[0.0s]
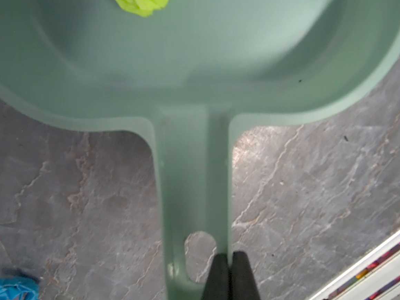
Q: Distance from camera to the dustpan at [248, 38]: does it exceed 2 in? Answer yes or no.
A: Yes.
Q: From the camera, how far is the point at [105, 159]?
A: 4.9 in.
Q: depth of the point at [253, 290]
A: 2.8 in.
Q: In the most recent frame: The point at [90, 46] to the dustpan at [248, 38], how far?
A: 2.6 in.
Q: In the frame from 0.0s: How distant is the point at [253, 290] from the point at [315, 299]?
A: 5.9 in.
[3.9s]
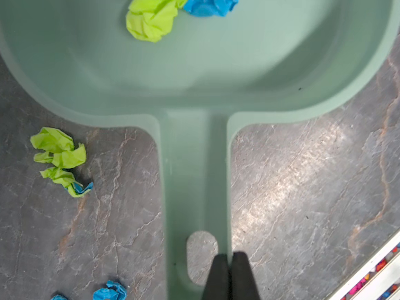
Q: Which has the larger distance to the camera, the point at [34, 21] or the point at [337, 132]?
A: The point at [337, 132].
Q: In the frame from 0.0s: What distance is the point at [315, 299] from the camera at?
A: 7.1 in.
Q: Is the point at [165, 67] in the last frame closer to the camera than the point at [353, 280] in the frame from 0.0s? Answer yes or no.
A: Yes.
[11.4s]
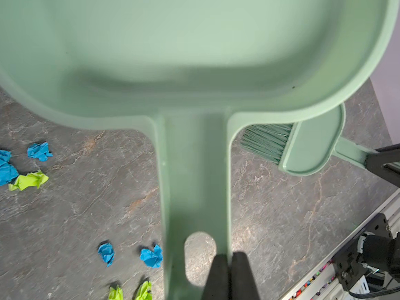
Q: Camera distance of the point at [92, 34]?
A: 4.2 in.
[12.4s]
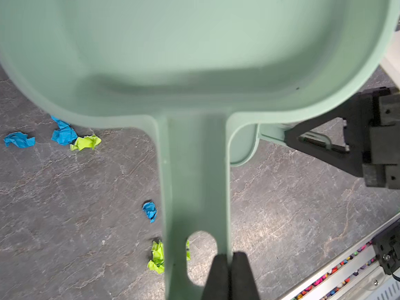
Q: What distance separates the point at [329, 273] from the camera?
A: 16.6 in.
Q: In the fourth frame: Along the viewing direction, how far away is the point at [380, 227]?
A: 17.5 in.
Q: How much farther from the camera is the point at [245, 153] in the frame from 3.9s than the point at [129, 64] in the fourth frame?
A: 4.8 in.
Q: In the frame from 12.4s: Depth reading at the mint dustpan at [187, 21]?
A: 3.9 in.
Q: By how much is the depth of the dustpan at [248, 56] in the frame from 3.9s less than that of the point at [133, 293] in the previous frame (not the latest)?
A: 9.2 in.
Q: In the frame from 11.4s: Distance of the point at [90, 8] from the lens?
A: 4.1 in.
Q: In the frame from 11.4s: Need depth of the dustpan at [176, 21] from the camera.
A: 3.9 in.
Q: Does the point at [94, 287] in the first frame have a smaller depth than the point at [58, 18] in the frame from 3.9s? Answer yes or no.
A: No.
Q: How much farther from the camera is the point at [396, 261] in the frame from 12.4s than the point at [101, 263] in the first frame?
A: 10.7 in.
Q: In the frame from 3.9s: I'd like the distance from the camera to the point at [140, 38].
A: 4.4 in.
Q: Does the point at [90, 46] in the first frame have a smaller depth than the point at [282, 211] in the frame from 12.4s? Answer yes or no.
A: Yes.
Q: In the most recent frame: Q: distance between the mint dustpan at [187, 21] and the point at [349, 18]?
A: 2.6 in.
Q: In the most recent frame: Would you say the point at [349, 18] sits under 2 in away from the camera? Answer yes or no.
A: No.
